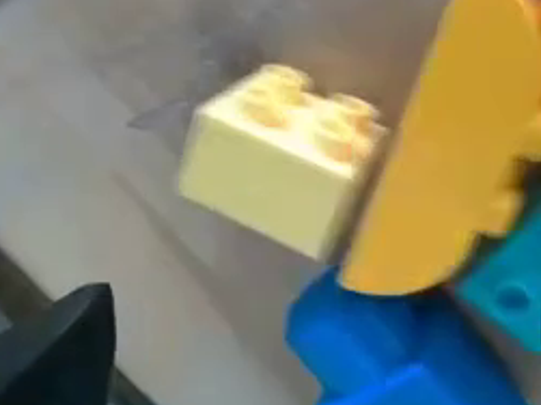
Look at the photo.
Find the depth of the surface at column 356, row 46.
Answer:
15.3 cm.
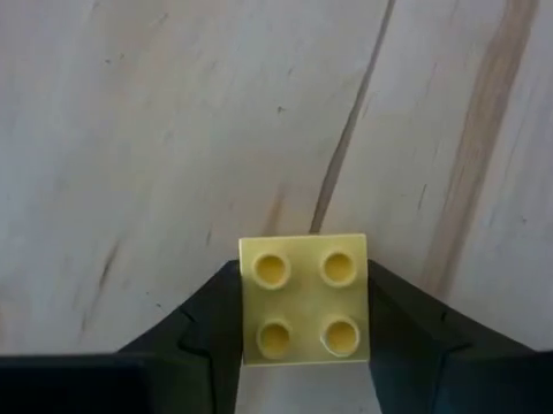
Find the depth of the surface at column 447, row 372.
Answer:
5.9 cm.
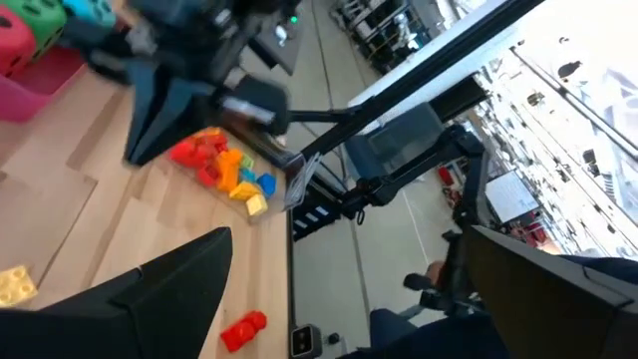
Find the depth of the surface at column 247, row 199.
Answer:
64.2 cm.
